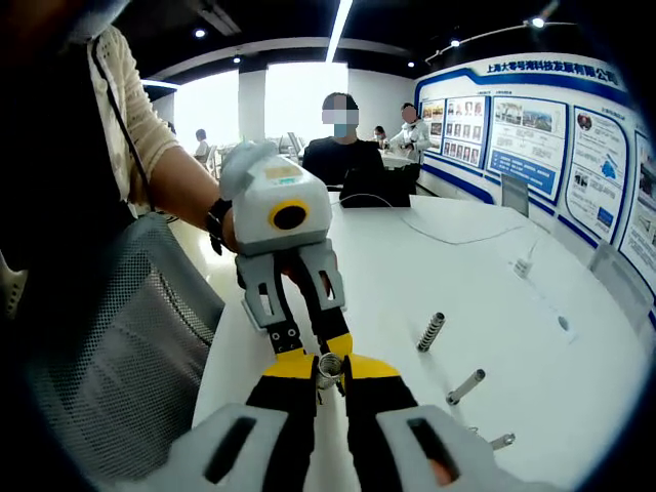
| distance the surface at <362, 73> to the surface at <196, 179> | 476.1 centimeters |
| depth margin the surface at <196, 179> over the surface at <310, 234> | 5.9 centimeters |
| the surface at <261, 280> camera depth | 16.1 centimeters |
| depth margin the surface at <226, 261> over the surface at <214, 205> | 146.8 centimeters |
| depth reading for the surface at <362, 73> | 324.6 centimeters |
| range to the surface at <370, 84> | 339.7 centimeters |
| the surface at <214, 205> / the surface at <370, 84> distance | 476.6 centimeters |
